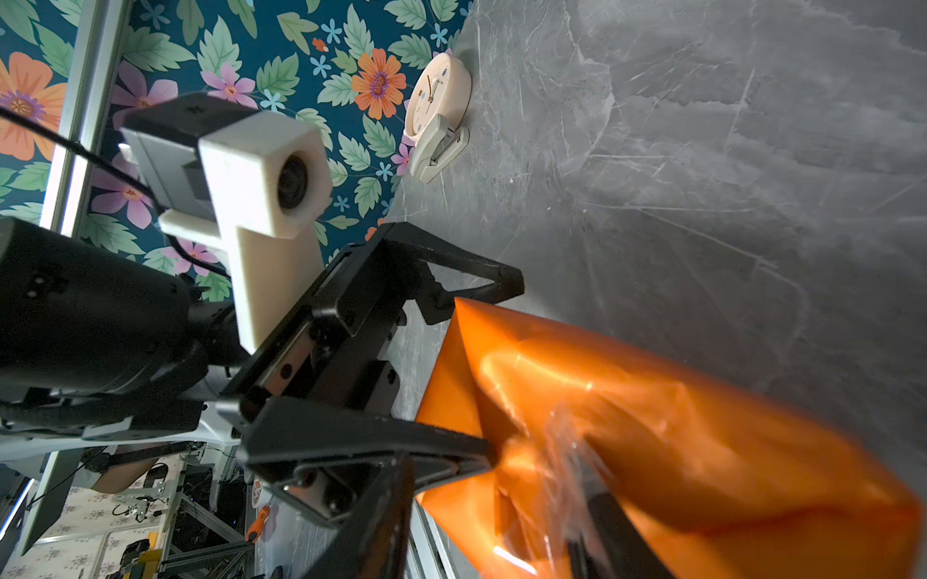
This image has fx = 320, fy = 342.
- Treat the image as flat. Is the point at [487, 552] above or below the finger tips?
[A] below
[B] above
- A
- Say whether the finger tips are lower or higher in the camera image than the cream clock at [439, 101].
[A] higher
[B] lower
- B
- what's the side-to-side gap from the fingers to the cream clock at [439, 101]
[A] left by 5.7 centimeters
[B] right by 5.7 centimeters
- A
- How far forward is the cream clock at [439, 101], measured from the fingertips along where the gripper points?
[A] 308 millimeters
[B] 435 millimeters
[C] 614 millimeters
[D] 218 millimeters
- B
